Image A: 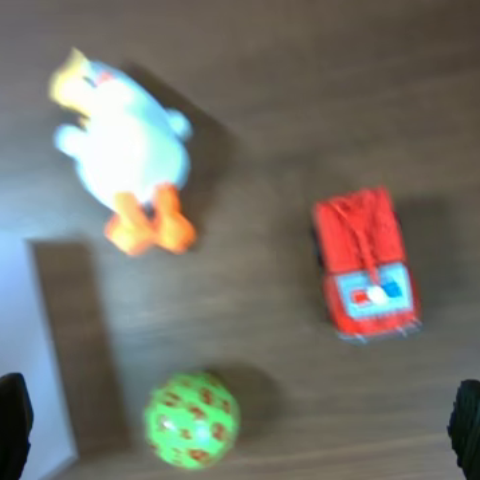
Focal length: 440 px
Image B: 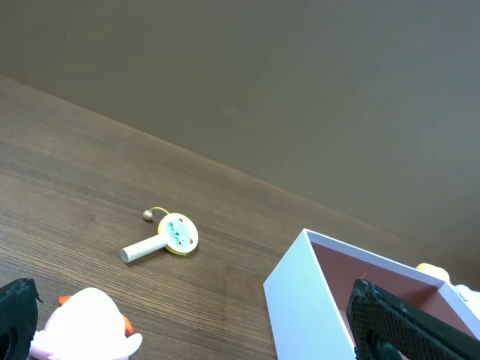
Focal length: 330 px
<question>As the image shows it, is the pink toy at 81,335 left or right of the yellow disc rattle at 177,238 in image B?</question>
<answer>Left.</answer>
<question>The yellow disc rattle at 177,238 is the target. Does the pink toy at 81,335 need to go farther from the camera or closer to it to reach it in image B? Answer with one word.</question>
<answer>Farther.</answer>
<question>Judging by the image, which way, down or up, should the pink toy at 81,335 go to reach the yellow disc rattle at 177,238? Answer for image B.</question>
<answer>Up.</answer>
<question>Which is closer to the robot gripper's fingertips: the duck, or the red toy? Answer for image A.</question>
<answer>The red toy.</answer>
